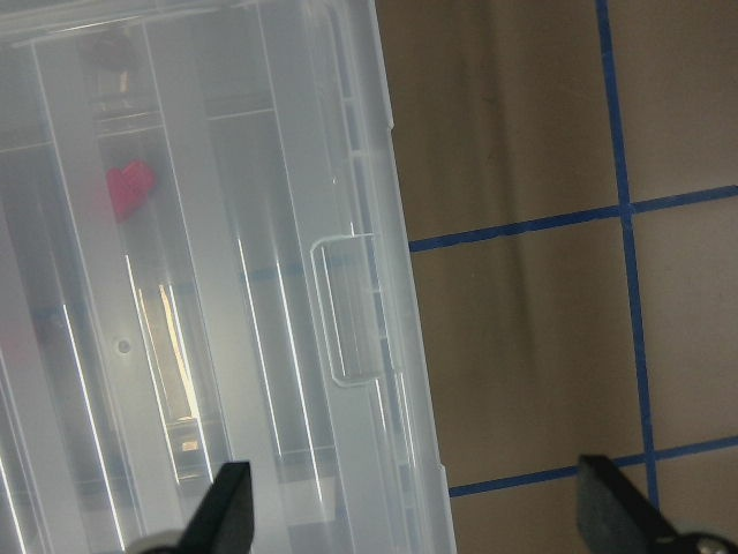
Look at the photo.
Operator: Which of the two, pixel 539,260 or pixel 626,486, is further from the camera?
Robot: Pixel 539,260.
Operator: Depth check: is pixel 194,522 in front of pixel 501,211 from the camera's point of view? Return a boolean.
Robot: True
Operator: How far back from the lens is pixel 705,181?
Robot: 47.8 cm.
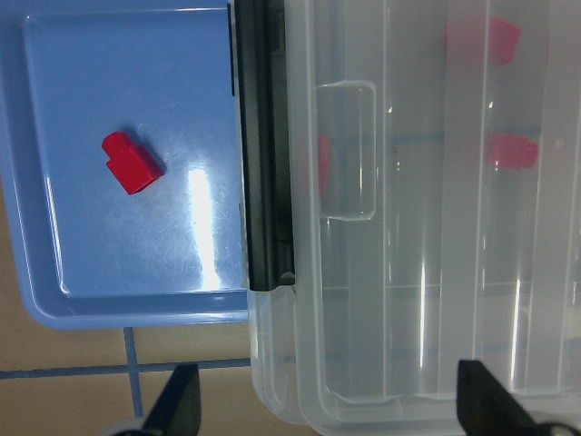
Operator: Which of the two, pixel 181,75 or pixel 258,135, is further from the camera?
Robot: Pixel 181,75.
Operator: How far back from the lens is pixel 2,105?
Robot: 38.0 cm.
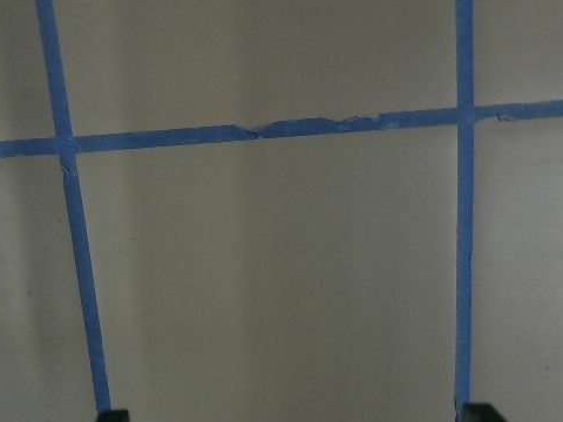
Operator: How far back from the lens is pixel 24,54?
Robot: 31.0 cm.
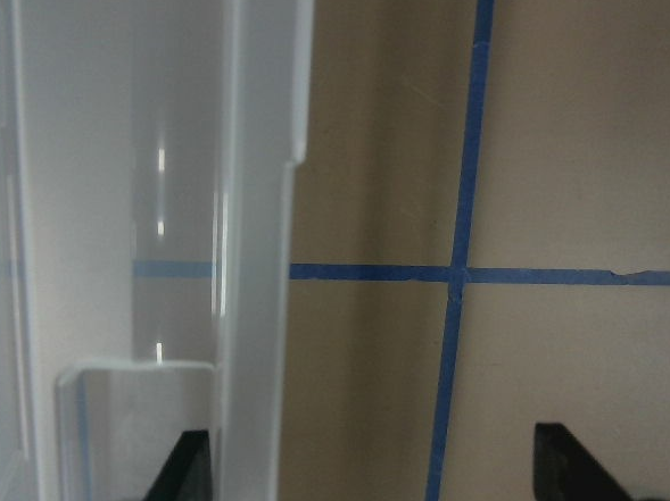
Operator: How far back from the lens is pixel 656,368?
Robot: 36.4 cm.
